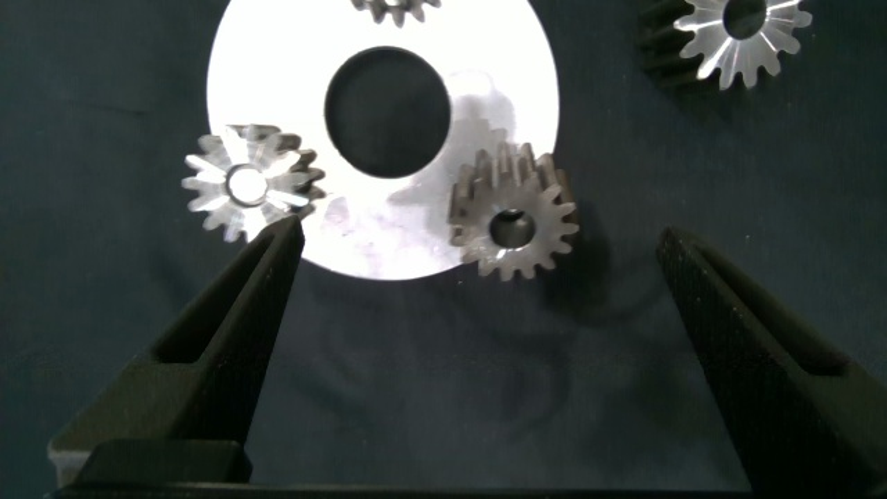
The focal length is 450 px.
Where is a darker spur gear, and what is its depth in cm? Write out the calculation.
Position in the image: (514, 219)
Edge pixels: (449, 219), (574, 204)
Size in pixels = √((574 - 449)² + (219 - 204)²) = 126 px
Real size ≈ 4.2 cm
Distance from the camera = focal length · real size / size in pixels = 450 · 4.2 / 126 = 15.0 cm
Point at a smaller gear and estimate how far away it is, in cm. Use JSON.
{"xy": [742, 33], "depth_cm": 15.9}
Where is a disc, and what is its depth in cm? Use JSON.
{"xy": [277, 83], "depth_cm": 17.2}
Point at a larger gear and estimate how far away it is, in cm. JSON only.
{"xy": [247, 183], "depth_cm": 15.3}
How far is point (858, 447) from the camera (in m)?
0.065
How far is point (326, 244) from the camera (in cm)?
19.2
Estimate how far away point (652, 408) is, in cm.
23.3
